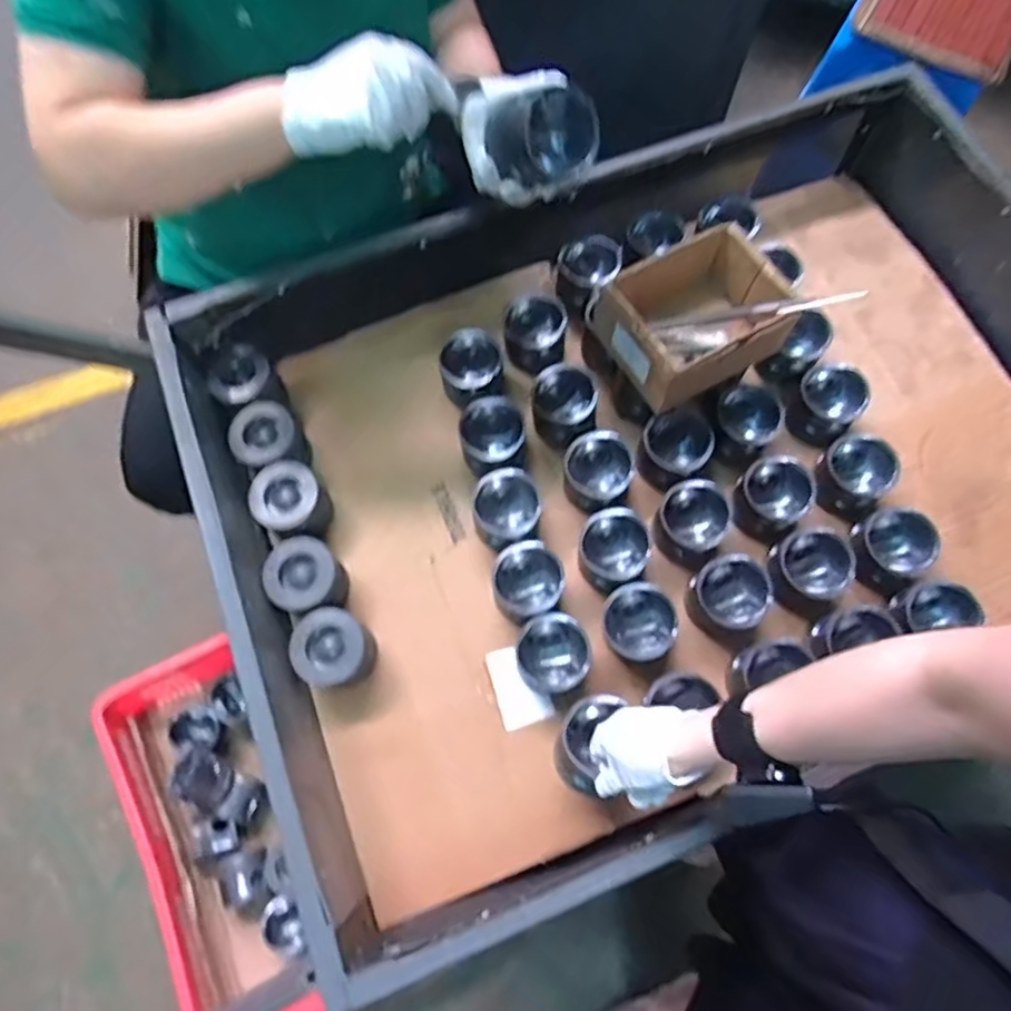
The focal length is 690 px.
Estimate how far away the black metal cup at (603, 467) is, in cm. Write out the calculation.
Endpoints: (594, 430), (594, 512)
True size ≈ 10.5 cm
Size in the image = 512 - 430 = 82 px
Depth = focal length * true size / size in the image = 690 * 10.5 / 82 = 88.4 cm
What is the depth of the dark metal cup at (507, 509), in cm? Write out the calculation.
Endpoints: (503, 467), (503, 549)
True size ≈ 10.4 cm
Size in the image = 549 - 467 = 82 px
Depth = focal length * true size / size in the image = 690 * 10.4 / 82 = 87.5 cm
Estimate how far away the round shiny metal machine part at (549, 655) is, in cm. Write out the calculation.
Endpoints: (553, 612), (553, 699)
True size ≈ 10.3 cm
Size in the image = 699 - 612 = 87 px
Depth = focal length * true size / size in the image = 690 * 10.3 / 87 = 81.7 cm
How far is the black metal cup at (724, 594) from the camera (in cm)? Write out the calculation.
Endpoints: (730, 553), (730, 644)
True size ≈ 10.8 cm
Size in the image = 644 - 553 = 91 px
Depth = focal length * true size / size in the image = 690 * 10.8 / 91 = 81.9 cm
